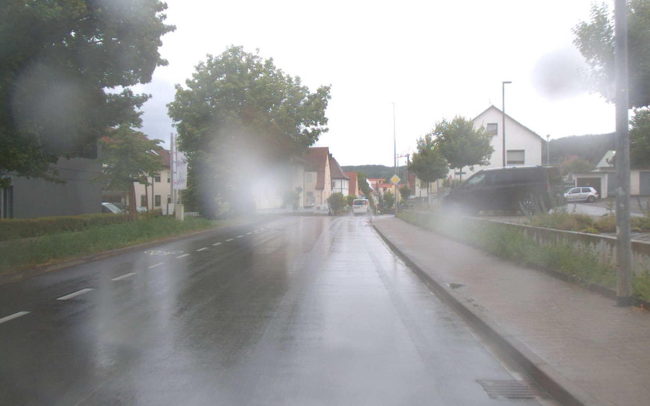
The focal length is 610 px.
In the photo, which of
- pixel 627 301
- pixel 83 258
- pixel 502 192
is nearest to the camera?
pixel 627 301

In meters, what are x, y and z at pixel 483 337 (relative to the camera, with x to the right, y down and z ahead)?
(1.78, 1.44, 6.82)

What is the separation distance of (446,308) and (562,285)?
2.28 m

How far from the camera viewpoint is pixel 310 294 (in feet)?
31.4

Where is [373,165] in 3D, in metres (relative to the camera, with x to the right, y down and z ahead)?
(3.61, -2.70, 45.29)

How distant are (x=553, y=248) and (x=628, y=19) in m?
4.33

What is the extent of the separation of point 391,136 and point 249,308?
37.6 metres

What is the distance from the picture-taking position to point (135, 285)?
21.8 m

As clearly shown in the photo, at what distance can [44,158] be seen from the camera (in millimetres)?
12485

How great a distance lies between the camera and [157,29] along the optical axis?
10.6 m

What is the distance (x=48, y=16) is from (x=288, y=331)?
5833mm

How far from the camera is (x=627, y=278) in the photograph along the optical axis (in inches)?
292

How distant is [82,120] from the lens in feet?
38.2

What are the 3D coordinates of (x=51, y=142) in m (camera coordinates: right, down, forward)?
(-5.66, -1.19, 12.74)

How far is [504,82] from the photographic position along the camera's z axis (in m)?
28.2

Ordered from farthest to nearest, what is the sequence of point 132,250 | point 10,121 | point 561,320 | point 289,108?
1. point 289,108
2. point 132,250
3. point 10,121
4. point 561,320

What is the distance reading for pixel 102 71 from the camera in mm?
14430

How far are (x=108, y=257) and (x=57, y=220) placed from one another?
43.1 feet

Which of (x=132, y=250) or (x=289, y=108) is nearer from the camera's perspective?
(x=132, y=250)

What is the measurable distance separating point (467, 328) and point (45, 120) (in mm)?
9596

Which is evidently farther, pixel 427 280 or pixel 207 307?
pixel 427 280

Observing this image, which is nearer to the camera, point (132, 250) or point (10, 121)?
point (10, 121)

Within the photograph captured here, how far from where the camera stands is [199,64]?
40807 mm
